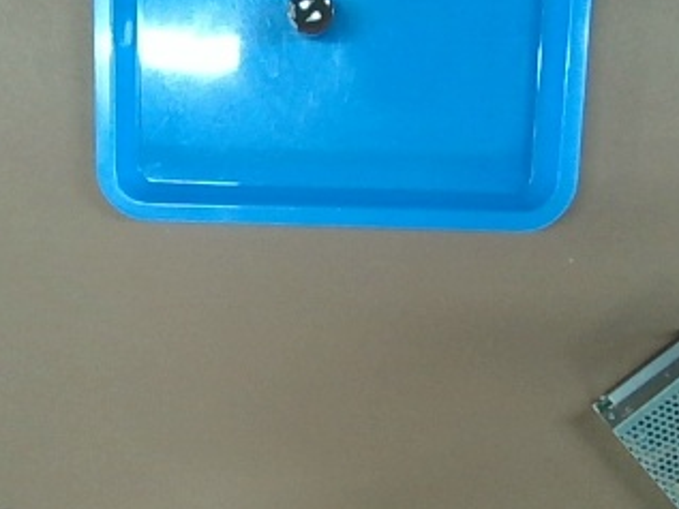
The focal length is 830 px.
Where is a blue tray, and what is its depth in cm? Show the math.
Location: (427, 112)
Edge pixels: (94, 17), (588, 31)
Size in pixels = √((588 - 94)² + (31 - 17)²) = 494 px
Actual size ≈ 33.6 cm
Depth = focal length × actual size / size in pixels = 830 × 33.6 / 494 = 56.5 cm
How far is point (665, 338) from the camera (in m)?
0.623
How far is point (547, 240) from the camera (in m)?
0.612
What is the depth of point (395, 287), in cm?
62.0
